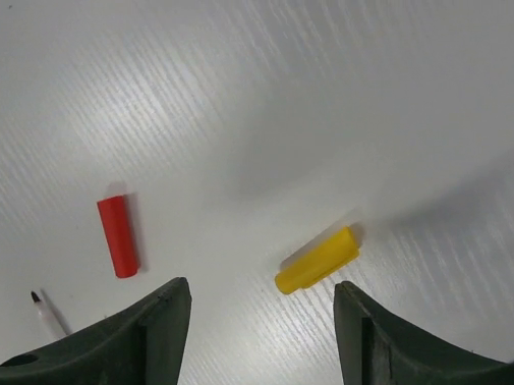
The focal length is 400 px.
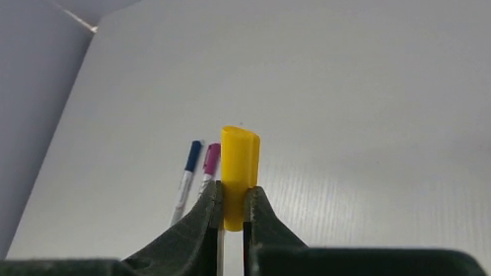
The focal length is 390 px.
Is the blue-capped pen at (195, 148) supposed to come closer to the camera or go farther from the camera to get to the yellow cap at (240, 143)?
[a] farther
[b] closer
[b] closer
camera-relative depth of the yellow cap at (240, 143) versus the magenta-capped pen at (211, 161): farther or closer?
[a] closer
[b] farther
[a] closer
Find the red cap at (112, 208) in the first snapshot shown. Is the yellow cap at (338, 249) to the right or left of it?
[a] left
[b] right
[b] right
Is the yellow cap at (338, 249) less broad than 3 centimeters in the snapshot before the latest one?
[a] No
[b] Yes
[b] Yes
